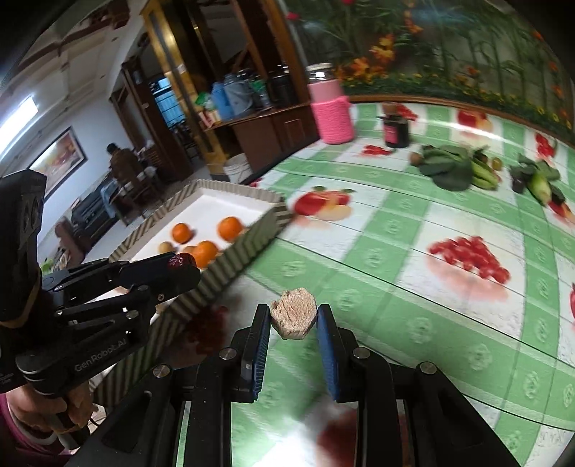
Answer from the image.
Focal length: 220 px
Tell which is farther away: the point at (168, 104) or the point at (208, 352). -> point at (168, 104)
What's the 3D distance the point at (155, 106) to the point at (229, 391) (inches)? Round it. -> 156
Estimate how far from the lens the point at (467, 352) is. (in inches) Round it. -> 5
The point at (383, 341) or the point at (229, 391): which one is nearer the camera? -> point at (229, 391)
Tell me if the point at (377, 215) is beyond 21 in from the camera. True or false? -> false
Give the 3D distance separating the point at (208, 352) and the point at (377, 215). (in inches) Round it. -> 9
